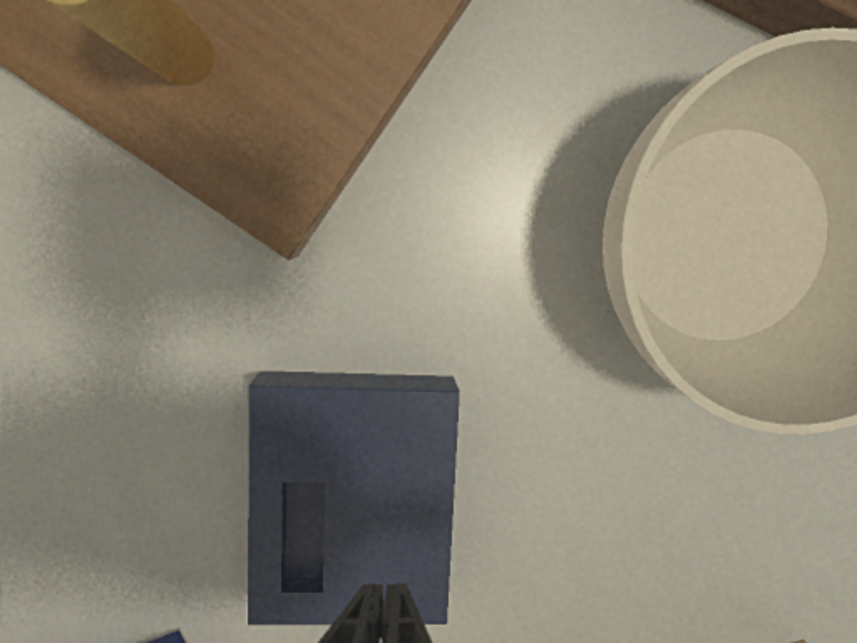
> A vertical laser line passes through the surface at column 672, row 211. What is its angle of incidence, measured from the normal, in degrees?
Approximately 0°
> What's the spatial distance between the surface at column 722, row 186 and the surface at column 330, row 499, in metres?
Approximately 0.14 m
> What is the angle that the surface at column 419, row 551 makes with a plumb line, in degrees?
Approximately 90°
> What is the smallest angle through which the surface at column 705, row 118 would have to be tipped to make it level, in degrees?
Approximately 56°
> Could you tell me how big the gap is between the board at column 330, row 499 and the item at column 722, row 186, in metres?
Approximately 0.05 m
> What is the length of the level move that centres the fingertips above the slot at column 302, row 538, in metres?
Approximately 0.02 m
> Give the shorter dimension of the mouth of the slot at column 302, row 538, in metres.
Approximately 0.01 m
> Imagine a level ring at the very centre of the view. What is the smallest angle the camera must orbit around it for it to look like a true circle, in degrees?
Approximately 10°
